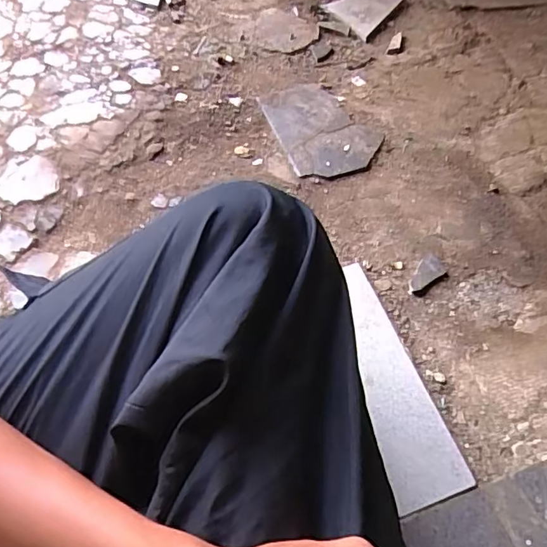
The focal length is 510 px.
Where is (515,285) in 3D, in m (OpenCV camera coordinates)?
(0.277, 0.014, 0.581)

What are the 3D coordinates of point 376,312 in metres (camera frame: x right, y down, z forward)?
(0.113, 0.043, 0.561)

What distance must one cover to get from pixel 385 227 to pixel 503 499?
324mm

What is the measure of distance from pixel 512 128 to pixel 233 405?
61.7 centimetres

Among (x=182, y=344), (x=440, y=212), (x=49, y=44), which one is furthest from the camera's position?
(x=49, y=44)

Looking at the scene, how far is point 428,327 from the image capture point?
0.562 meters

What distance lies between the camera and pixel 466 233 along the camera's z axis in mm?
627

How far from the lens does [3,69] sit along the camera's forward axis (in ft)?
2.726

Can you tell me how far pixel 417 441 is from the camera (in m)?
0.485

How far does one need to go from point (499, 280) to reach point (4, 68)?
0.812m

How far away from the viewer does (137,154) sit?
72.1 centimetres

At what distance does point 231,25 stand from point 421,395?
27.56 inches

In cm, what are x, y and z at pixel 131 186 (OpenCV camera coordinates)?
(-19.3, -11.7, 69.5)

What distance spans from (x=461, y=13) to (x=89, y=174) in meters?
0.649

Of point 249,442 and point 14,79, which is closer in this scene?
point 249,442

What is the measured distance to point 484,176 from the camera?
2.181 ft

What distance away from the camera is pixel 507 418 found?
1.649 ft

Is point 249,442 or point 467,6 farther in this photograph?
point 467,6

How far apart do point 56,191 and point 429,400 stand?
53.4 centimetres

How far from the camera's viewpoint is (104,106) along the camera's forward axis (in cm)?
76.1

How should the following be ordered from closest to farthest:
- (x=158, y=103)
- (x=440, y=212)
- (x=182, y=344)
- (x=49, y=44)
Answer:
(x=182, y=344), (x=440, y=212), (x=158, y=103), (x=49, y=44)

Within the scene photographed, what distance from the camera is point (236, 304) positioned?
290mm

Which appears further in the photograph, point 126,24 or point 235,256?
point 126,24
